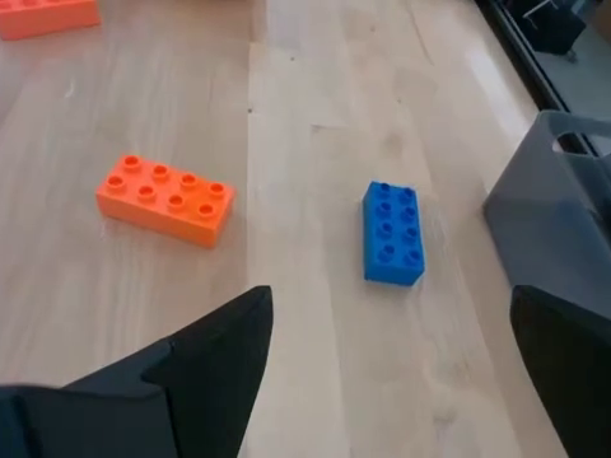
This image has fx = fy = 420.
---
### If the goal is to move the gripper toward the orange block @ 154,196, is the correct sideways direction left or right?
left

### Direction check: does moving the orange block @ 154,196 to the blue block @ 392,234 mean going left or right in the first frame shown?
right

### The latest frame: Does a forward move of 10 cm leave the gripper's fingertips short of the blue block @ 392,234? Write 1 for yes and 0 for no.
1

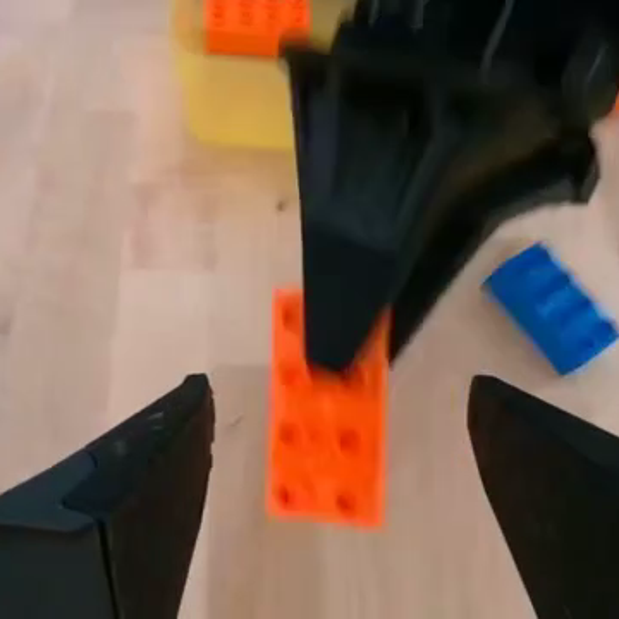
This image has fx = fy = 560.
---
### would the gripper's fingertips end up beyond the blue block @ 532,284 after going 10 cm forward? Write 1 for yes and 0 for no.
0

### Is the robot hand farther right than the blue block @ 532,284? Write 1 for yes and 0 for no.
0

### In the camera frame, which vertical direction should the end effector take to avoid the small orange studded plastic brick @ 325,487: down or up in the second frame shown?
up

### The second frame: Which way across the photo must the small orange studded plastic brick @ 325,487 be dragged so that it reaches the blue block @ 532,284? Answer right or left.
right

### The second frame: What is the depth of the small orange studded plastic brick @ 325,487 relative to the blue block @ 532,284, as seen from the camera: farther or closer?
closer

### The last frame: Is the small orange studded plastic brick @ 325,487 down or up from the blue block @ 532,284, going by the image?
down

